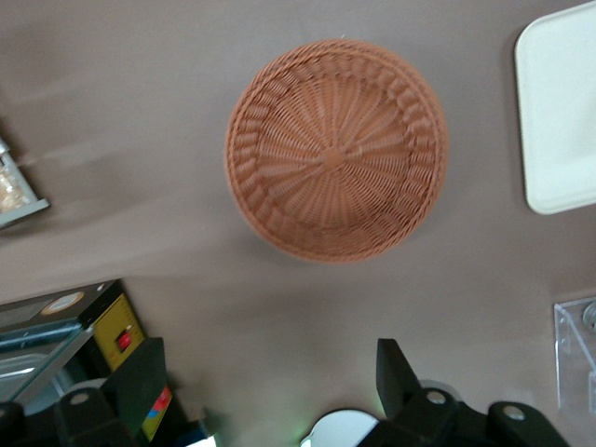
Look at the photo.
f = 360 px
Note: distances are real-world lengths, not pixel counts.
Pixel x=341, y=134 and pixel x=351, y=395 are forty-eight centimetres apart.
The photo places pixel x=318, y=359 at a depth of sixty-five centimetres.
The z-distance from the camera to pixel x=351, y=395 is sixty-eight centimetres.
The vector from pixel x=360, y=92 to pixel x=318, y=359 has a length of forty-six centimetres.
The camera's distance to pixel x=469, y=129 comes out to fifty-one centimetres.
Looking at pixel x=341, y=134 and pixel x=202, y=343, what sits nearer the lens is pixel x=341, y=134.
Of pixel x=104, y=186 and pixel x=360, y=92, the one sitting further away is pixel x=104, y=186.
